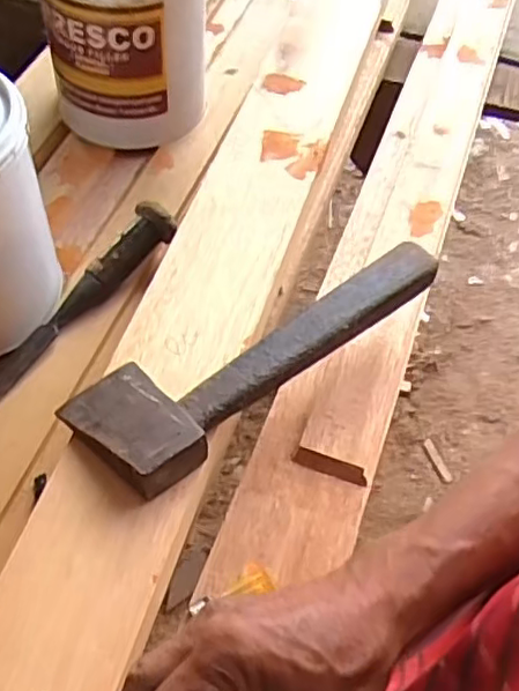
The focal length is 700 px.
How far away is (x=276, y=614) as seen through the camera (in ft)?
1.030

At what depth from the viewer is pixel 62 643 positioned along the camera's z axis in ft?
1.421

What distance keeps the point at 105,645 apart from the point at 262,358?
0.785 feet

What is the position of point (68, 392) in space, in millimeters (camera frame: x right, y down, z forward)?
(-174, 43, 627)

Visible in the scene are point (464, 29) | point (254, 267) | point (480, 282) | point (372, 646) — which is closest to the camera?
point (372, 646)

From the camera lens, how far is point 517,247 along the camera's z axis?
197.9 centimetres

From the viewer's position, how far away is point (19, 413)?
0.596 m

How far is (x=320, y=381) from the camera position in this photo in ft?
2.120

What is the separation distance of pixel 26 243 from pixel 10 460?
185 mm

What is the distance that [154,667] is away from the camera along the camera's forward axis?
1.057 feet

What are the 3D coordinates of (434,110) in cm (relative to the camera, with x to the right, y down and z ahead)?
(21.8, -29.4, 91.1)

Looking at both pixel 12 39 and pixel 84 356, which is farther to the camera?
pixel 12 39

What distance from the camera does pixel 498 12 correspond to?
1.064m

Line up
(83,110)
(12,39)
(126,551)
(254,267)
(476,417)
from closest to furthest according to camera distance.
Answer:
1. (126,551)
2. (254,267)
3. (83,110)
4. (12,39)
5. (476,417)

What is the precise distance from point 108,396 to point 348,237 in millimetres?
355

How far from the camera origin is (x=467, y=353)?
1720 mm

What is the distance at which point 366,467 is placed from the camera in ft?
1.968

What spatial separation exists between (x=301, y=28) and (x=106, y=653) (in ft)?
2.397

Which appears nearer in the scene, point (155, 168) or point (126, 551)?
point (126, 551)

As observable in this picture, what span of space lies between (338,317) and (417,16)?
227.7cm

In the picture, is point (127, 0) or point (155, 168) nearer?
point (127, 0)

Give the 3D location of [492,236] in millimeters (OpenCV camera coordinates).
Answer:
(646, -300, 1996)

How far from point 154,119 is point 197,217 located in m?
0.178
